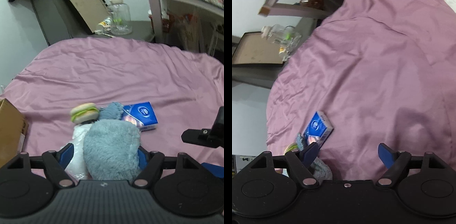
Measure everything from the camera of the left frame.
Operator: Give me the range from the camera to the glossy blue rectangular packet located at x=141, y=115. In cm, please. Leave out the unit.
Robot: 21.5
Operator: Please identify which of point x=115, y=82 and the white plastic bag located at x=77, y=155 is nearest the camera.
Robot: white plastic bag located at x=77, y=155
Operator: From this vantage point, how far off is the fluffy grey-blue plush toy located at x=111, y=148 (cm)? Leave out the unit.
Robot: 13.1
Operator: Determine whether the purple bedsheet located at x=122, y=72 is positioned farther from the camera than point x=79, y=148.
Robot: yep
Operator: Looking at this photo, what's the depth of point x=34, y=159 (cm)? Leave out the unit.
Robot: 8.0
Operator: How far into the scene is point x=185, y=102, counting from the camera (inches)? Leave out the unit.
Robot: 9.8
